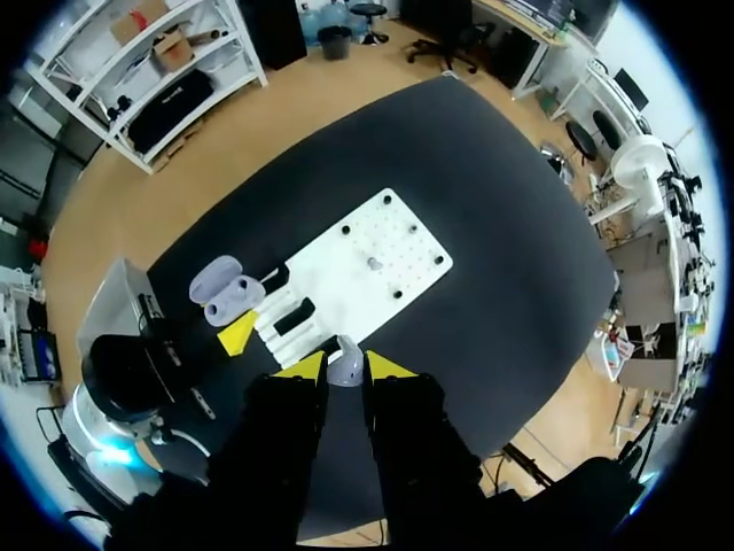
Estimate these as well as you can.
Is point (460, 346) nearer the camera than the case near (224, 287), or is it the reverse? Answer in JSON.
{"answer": "case near (224, 287)"}
